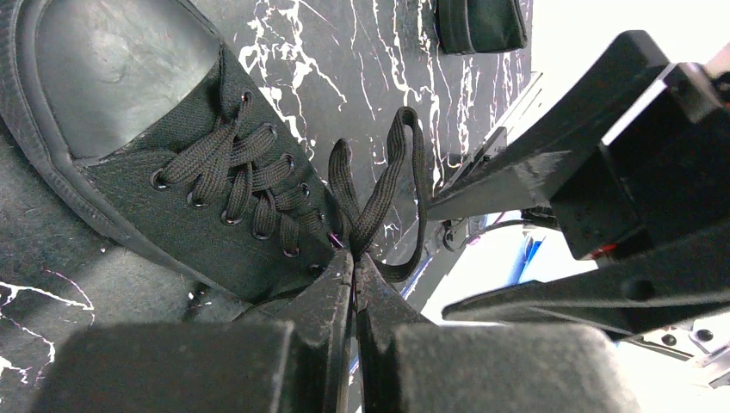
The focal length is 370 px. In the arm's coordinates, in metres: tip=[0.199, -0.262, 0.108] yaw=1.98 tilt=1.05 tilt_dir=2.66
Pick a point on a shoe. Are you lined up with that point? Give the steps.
Shoe: pixel (153, 137)
Going straight down, the gripper lands at: (285, 233)
Offset right in the picture ≈ -0.045 m
Offset up in the picture ≈ 0.047 m
Picture right, in the arm's axes = (cos(yaw), sin(yaw)) = (cos(1.98), sin(1.98)) = (-0.398, 0.917)
Picture up, in the arm's axes = (-sin(yaw), cos(yaw)) = (-0.917, -0.398)
Move = offset right × picture right + offset up × picture up = -0.045 × (-0.398, 0.917) + 0.047 × (-0.917, -0.398) = (-0.025, -0.060) m
New position = tip + move = (0.199, -0.262) + (-0.025, -0.060) = (0.174, -0.322) m
Length of the move = √((-0.025)² + (-0.060)²) = 0.065 m
Lined up (within 0.02 m)? 0.065 ≥ 0.02, so no
